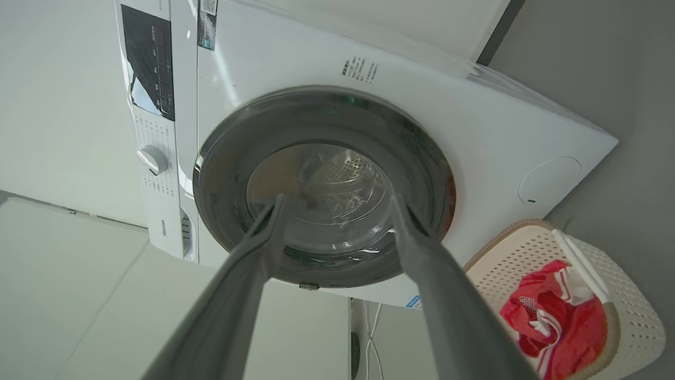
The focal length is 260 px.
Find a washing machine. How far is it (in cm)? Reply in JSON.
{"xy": [287, 106], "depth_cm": 36.2}
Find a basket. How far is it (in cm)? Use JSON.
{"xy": [533, 244], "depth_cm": 48.4}
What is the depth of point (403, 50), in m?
0.394
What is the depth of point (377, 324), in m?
1.273
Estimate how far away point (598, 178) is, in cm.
47.7
